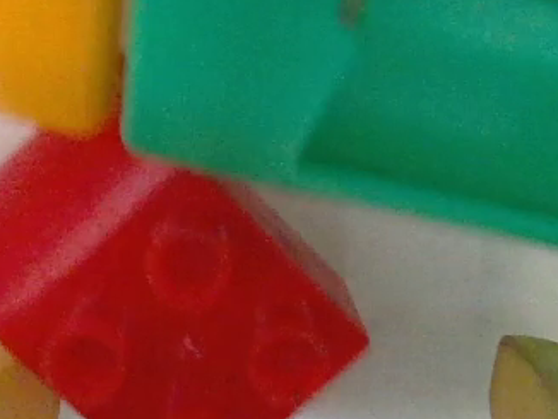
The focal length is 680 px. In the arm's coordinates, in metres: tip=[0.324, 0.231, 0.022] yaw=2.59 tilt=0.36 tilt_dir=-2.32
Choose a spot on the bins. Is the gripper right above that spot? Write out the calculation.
Bins: pixel (444, 112)
Going straight down, the gripper lands at: (278, 366)
Error right in the image ≈ 0.009 m
Error up in the image ≈ 0.039 m
Image right, in the arm's axes = (cos(yaw), sin(yaw)) = (cos(2.59), sin(2.59)) = (-0.852, 0.524)
Image up, in the arm's axes = (-sin(yaw), cos(yaw)) = (-0.524, -0.852)
Move = error right * image right + error up * image up = 0.009 * (-0.852, 0.524) + 0.039 * (-0.524, -0.852) = (-0.028, -0.029) m
New position = tip + move = (0.324, 0.231) + (-0.028, -0.029) = (0.296, 0.202) m
Distance to move = sqrt((-0.028)^2 + (-0.029)^2) = 0.040 m
Lined up (within 0.02 m)? 0.040 >= 0.02, so no
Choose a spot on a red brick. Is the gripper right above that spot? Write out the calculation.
Red brick: pixel (153, 315)
Going straight down, the gripper lands at: (278, 366)
Error right in the image ≈ -0.016 m
Error up in the image ≈ 0.014 m
Image right, in the arm's axes = (cos(yaw), sin(yaw)) = (cos(2.59), sin(2.59)) = (-0.852, 0.524)
Image up, in the arm's axes = (-sin(yaw), cos(yaw)) = (-0.524, -0.852)
Move = error right * image right + error up * image up = -0.016 * (-0.852, 0.524) + 0.014 * (-0.524, -0.852) = (0.006, -0.020) m
New position = tip + move = (0.324, 0.231) + (0.006, -0.020) = (0.330, 0.211) m
Distance to move = sqrt(0.006^2 + (-0.020)^2) = 0.021 m
Lined up (within 0.02 m)? 0.021 >= 0.02, so no
